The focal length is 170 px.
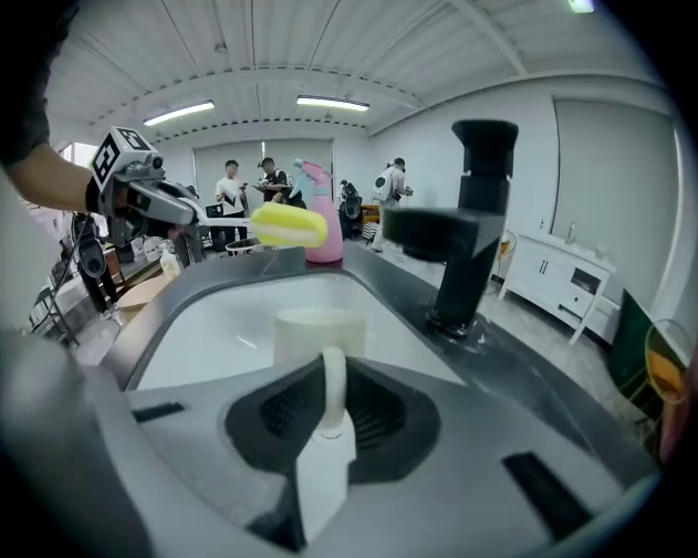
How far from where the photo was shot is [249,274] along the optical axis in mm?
300

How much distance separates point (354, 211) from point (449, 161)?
2.13 meters

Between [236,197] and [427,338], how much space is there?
310.9 centimetres

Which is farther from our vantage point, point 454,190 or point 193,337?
point 454,190

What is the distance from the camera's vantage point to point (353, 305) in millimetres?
246

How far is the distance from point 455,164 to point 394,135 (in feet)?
5.62

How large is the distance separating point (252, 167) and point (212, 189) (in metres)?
1.08

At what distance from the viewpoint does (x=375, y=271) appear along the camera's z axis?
315 mm

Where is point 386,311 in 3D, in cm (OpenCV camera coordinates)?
(5.1, 4.3, 22.1)

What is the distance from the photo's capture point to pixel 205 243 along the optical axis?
3.11m

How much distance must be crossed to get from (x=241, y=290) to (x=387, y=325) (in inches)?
10.19

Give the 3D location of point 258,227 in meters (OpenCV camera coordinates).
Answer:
(-0.103, -0.059, 0.170)

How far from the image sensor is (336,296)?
269mm

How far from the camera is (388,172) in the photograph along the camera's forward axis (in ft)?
7.45

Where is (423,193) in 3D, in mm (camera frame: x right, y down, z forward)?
(1401, -1588, 2801)

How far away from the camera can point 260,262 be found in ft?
1.17

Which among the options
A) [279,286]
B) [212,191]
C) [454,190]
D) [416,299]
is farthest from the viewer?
[212,191]

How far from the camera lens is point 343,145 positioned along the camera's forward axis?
345.3 centimetres

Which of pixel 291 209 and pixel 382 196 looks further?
pixel 382 196

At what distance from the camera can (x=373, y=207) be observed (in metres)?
3.97

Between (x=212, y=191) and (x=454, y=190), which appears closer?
(x=454, y=190)

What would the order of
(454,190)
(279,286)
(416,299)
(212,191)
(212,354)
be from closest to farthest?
1. (212,354)
2. (416,299)
3. (279,286)
4. (454,190)
5. (212,191)

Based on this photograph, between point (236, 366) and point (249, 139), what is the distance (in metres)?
4.61
